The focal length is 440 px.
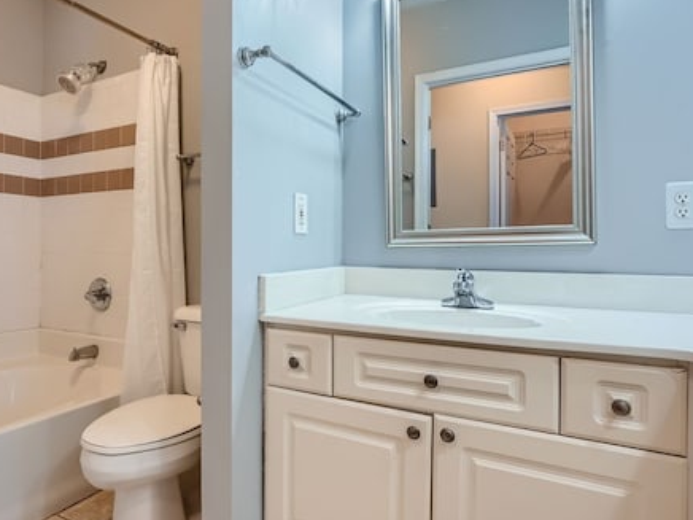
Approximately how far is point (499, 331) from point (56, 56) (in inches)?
101

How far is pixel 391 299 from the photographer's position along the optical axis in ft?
5.18

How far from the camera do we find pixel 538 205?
149cm

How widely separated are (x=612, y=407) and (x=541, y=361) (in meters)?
0.14

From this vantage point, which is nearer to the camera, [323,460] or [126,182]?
[323,460]

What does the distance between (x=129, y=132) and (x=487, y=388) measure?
6.27ft

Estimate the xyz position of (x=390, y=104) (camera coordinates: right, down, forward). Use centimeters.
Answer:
(15, -57, 164)

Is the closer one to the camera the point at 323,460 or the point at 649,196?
the point at 323,460

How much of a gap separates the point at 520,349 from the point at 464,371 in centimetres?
13

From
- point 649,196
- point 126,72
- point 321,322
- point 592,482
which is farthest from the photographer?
point 126,72

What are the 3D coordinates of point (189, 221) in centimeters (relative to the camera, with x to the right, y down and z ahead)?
(-71, -17, 190)

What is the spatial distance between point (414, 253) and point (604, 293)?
57 cm

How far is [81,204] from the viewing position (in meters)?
2.11

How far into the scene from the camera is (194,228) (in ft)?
6.19

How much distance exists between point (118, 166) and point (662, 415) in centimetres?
218

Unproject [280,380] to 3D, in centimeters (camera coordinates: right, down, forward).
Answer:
(-19, 33, 121)

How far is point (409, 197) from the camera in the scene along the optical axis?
165 centimetres

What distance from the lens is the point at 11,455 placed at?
4.56ft

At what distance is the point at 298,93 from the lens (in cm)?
140

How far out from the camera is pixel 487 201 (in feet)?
5.11

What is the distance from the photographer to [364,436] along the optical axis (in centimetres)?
113

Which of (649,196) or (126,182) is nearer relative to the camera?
(649,196)

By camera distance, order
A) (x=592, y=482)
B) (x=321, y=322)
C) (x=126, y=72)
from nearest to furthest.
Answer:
(x=592, y=482), (x=321, y=322), (x=126, y=72)
